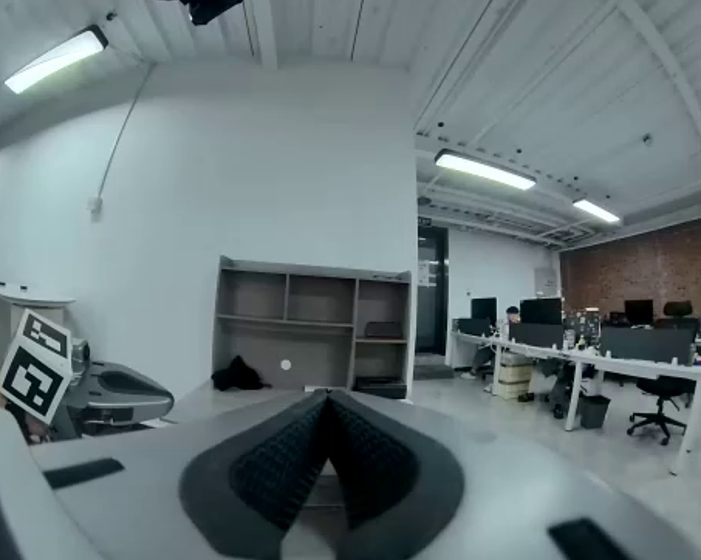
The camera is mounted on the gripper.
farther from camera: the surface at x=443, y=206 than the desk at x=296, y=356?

yep

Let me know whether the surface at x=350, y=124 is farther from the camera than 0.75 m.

yep

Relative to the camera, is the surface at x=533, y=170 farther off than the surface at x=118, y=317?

yep

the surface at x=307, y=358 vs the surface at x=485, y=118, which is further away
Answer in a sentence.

Of the two, the surface at x=307, y=358 and the surface at x=485, y=118, the farther is the surface at x=485, y=118.

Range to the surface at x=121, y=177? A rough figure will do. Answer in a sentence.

The picture puts the surface at x=121, y=177 at a depth of 1.01 m.

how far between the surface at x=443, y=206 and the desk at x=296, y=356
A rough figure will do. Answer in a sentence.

Measured in 3D, the distance from the surface at x=443, y=206 to the desk at x=296, y=356 is 3.83 m.

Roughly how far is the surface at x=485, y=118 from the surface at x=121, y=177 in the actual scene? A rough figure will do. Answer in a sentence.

The Euclidean distance from the surface at x=485, y=118 to the surface at x=121, y=177 measures 3.02 m.

